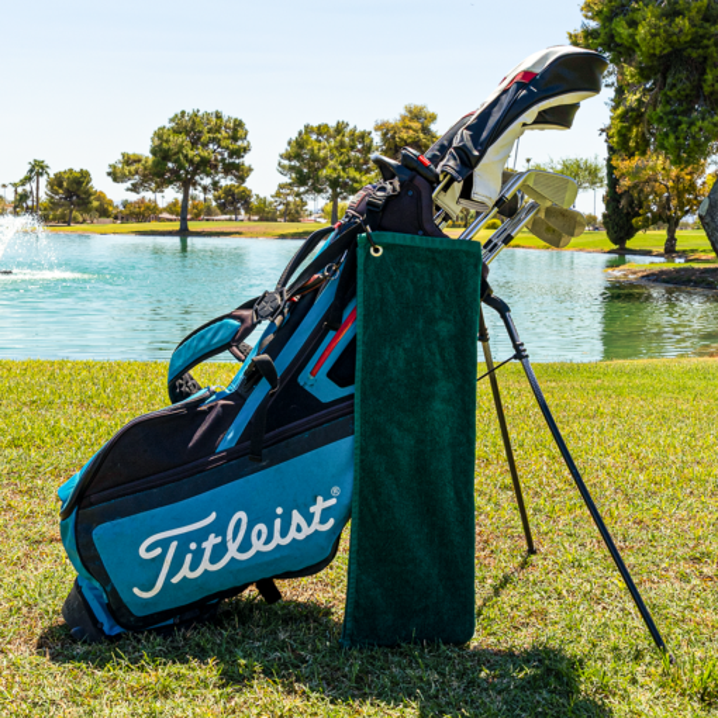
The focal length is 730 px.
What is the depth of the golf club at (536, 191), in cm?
226.8
